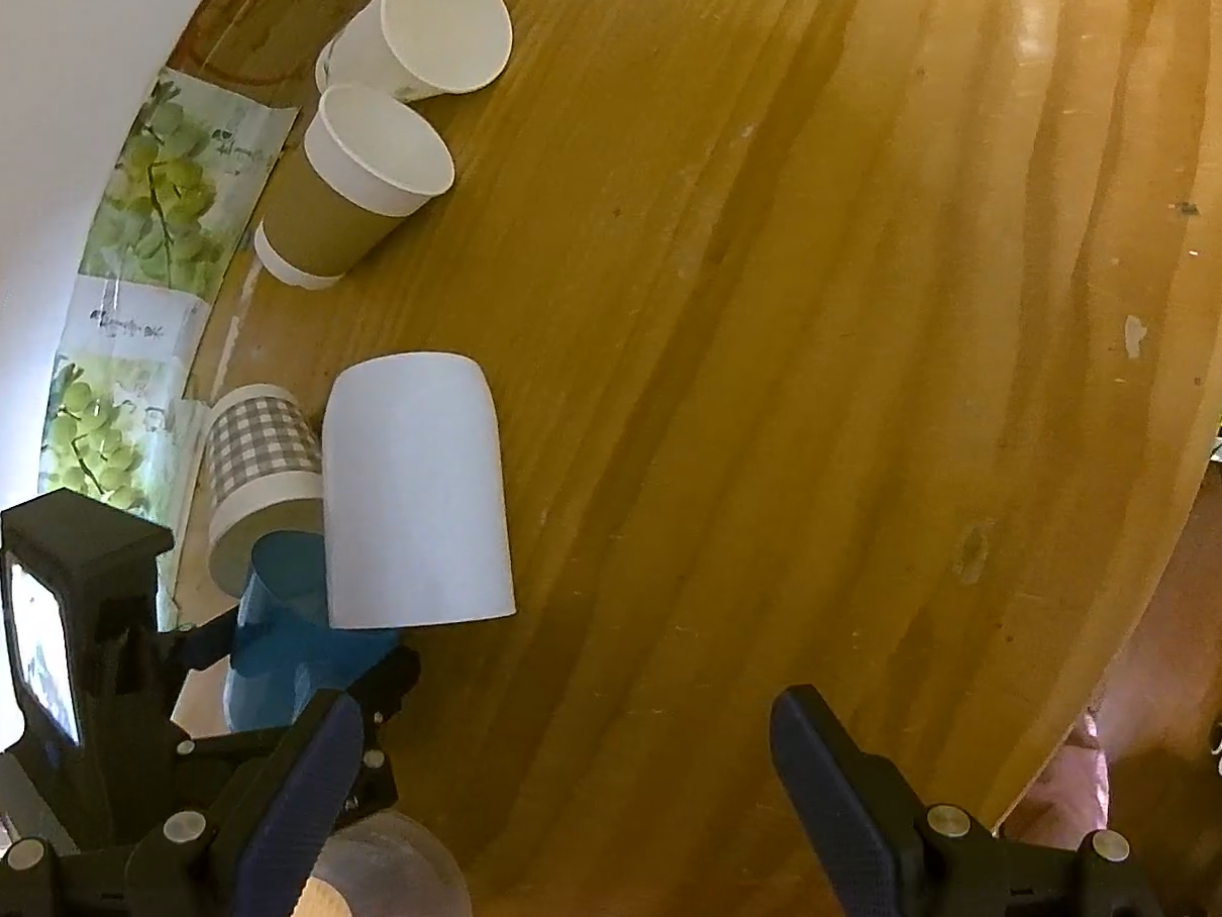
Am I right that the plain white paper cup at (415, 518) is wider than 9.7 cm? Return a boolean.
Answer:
false
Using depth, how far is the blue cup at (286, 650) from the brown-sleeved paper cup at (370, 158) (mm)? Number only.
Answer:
199
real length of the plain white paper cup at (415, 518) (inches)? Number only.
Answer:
3.5
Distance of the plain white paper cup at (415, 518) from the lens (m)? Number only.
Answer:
0.196
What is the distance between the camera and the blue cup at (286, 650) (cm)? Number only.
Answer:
22.2
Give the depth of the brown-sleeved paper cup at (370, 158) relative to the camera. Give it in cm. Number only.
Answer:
20.8
